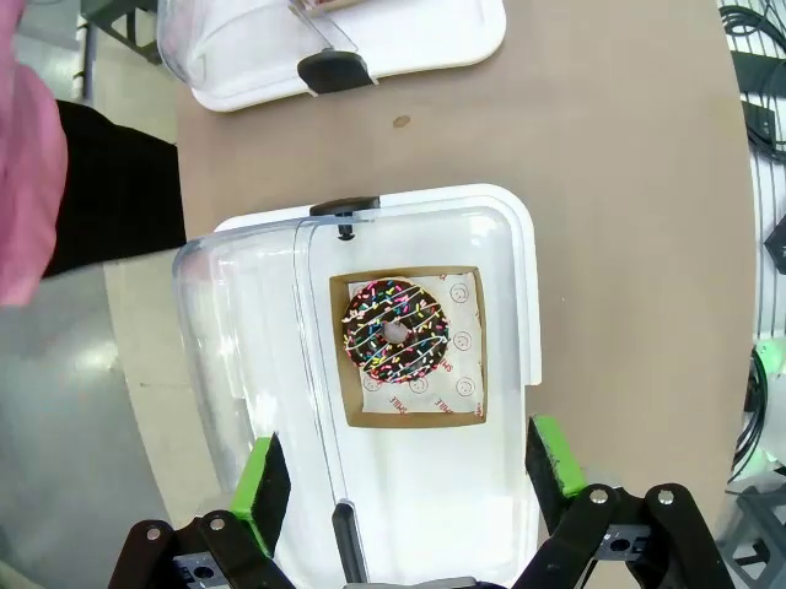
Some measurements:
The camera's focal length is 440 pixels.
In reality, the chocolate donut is 0.090m wide.
